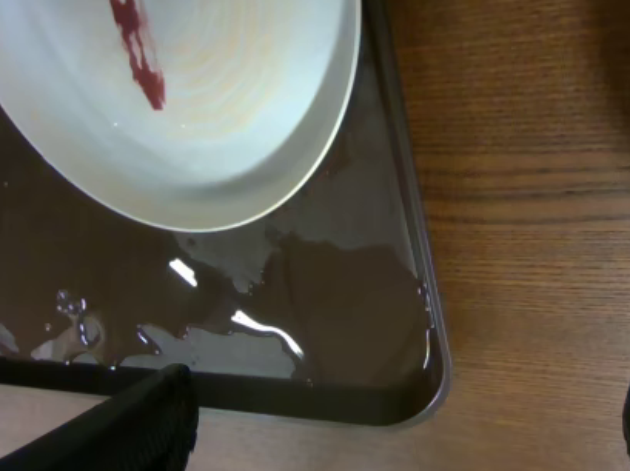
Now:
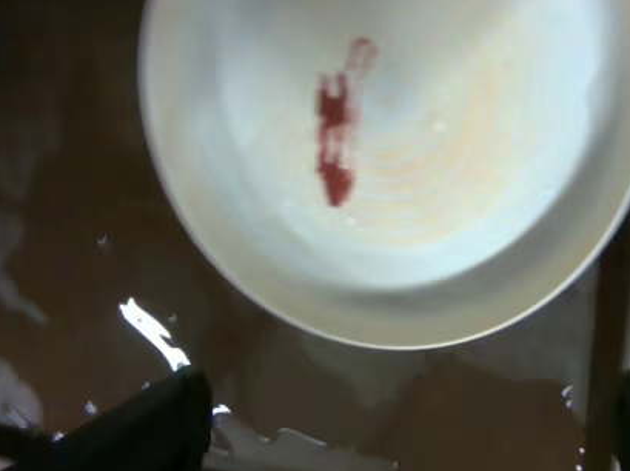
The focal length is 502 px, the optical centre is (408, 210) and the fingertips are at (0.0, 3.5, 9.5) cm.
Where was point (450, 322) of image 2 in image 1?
[271, 193]
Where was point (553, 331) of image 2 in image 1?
[369, 195]
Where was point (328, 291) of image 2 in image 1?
[181, 191]
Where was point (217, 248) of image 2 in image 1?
[74, 172]
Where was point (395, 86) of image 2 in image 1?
out of view
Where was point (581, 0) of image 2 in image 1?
out of view
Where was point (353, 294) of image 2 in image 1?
[201, 189]
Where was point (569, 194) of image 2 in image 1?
[337, 54]
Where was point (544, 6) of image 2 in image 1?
out of view
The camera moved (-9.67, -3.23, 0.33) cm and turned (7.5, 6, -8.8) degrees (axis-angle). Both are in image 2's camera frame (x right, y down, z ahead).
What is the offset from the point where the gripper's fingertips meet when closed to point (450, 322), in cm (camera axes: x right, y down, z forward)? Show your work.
Same point in image 1: (271, 193)
Lens distortion: small
Without the rotation = (271, 193) rotated by (-7.5, -6, 8.8) degrees = (212, 233)
Shift in x = 212 - 450 = -238 px
Pixels from centre = 212 - 408 = -196 px
Depth = (focal length * move right - pixels from centre * move ahead) / shift = (502 * (-9.67) - (-196) * 0.33) / (-238) = (-4854.34 - (-64.68)) / (-238) = -4789.66 / (-238) = 20.1 cm
Right of the camera = (x - centre x) * depth / focal length = (450 - 408) * 20.1 / 502 = 1.7 cm
Down from the camera = (y - centre y) * depth / focal length = (322 - 210) * 20.1 / 502 = 4.5 cm
From the fingertips = (right, down, depth) - fingertips = (1.7, 4.5, 20.1) - (0.0, 3.5, 9.5) = (1.7, 1.0, 10.6) cm
Would closing now pinch that exact spot? no
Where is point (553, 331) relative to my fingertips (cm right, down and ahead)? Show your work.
Same point in image 1: (369, 195)
Lens distortion: small
Without the rotation = (369, 195) rotated by (-7.5, -6, 8.8) degrees = (313, 251)
Shift in x = 313 - 553 = -240 px
Pixels from centre = 313 - 408 = -95 px
Depth = (focal length * move right - pixels from centre * move ahead) / shift = (502 * (-9.67) - (-95) * 0.33) / (-240) = (-4854.34 - (-31.35)) / (-240) = -4822.99 / (-240) = 20.1 cm
Right of the camera = (x - centre x) * depth / focal length = (553 - 408) * 20.1 / 502 = 5.8 cm
Down from the camera = (y - centre y) * depth / focal length = (331 - 210) * 20.1 / 502 = 4.8 cm
From the fingertips = (right, down, depth) - fingertips = (5.8, 4.8, 20.1) - (0.0, 3.5, 9.5) = (5.8, 1.3, 10.6) cm
Would closing now pinch that exact spot? no
